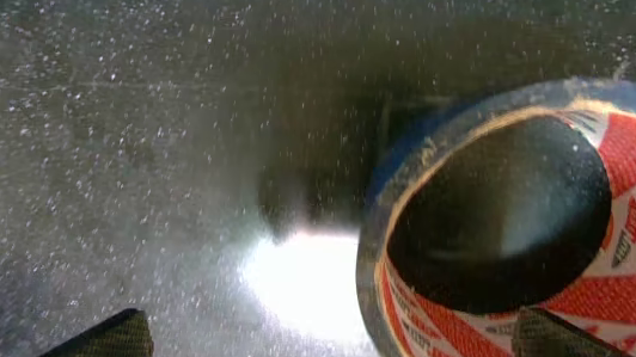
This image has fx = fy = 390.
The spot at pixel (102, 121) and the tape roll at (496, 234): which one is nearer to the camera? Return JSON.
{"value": "tape roll at (496, 234)"}
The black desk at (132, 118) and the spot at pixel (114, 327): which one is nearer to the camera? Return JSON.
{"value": "spot at pixel (114, 327)"}
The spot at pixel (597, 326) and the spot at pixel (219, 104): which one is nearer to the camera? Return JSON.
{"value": "spot at pixel (597, 326)"}
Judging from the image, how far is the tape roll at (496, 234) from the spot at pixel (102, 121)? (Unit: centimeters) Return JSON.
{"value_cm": 15.6}
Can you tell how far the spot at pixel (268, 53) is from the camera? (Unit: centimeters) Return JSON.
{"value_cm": 14.2}
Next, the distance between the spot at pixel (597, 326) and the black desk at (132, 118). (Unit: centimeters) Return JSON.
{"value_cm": 17.5}
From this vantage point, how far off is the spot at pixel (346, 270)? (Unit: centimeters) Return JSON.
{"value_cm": 14.9}
